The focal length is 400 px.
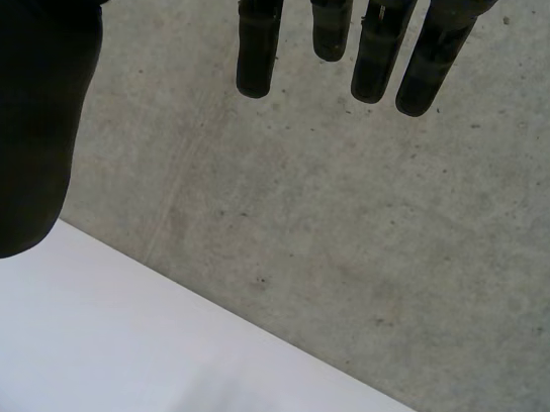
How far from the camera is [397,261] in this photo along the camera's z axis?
64.5 centimetres

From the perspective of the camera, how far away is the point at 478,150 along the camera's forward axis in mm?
603

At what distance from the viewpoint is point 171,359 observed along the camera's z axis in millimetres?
506

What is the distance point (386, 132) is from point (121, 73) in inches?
18.26

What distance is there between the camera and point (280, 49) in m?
0.636

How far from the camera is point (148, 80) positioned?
67.9 centimetres

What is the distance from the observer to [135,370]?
0.461 metres

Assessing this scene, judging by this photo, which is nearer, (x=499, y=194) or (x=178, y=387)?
(x=178, y=387)

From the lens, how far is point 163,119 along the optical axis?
26.86 inches

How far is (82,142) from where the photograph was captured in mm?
712

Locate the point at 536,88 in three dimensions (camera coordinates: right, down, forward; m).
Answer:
(0.371, -0.168, 0.578)

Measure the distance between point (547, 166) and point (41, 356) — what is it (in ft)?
2.290

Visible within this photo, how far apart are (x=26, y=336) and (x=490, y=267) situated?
0.634 metres

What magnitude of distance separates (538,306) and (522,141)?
0.247 m

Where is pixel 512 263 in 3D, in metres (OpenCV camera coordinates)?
(0.355, 0.085, 0.615)

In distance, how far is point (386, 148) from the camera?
0.627 metres

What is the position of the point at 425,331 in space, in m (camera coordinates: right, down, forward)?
(0.239, 0.201, 0.651)

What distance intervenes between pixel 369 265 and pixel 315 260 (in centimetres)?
8.6

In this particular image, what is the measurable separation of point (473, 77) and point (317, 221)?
1.033 feet

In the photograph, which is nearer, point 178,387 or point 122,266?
point 178,387
